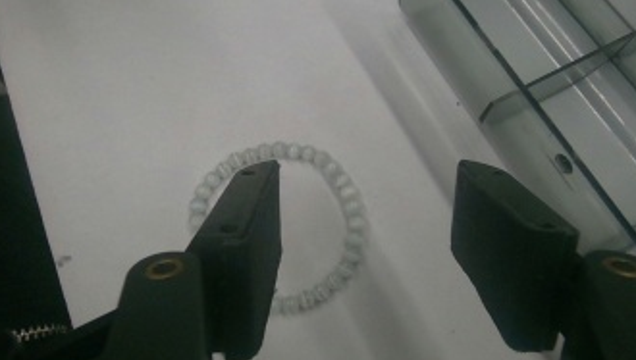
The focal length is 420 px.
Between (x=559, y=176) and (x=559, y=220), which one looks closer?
(x=559, y=220)

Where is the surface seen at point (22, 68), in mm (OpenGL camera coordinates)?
(-131, 49, -184)

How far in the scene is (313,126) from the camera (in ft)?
0.553

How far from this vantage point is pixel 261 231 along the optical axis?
0.268ft

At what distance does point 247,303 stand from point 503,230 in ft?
0.158

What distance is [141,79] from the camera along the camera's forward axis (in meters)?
0.179

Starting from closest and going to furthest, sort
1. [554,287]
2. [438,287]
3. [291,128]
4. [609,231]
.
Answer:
1. [554,287]
2. [609,231]
3. [438,287]
4. [291,128]

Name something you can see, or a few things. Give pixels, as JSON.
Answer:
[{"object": "clear compartment box", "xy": [592, 79]}]

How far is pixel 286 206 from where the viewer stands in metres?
0.159

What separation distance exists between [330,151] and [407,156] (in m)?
0.030

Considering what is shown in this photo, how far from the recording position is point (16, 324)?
0.557 feet

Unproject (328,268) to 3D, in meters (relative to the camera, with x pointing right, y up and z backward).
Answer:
(0.004, -0.032, -0.152)

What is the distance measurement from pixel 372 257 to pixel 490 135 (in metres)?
0.064

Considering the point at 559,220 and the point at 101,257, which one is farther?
the point at 101,257

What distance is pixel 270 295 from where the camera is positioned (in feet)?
0.290

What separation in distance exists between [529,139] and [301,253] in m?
0.086

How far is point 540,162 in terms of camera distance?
0.432 feet

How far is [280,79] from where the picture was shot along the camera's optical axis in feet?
0.577
